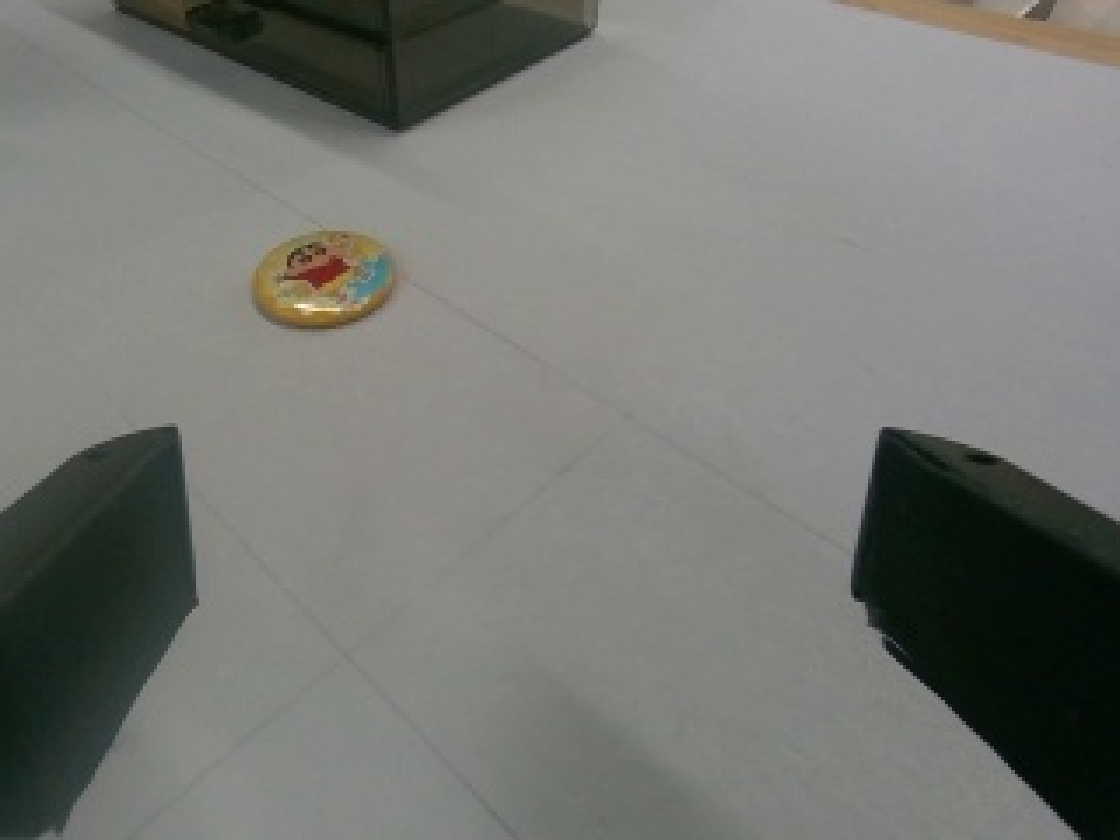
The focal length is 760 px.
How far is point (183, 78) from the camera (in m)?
0.35
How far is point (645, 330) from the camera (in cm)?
22.0
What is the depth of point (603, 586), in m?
0.16
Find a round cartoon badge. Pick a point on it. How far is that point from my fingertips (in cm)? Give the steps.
Where the fingertips would meet: at (514, 463), depth: about 11.2 cm
Round cartoon badge: at (323, 278), depth: about 23.1 cm
Forward = object depth - fingertip depth = 23.1 - 11.2 = 11.9 cm
Right of the fingertips: about -4.8 cm
Down from the fingertips: about -4.9 cm
Distance = sqrt(forward^2 + right^2 + down^2) = sqrt(11.9^2 + (-4.8)^2 + (-4.9)^2) = 13.7 cm
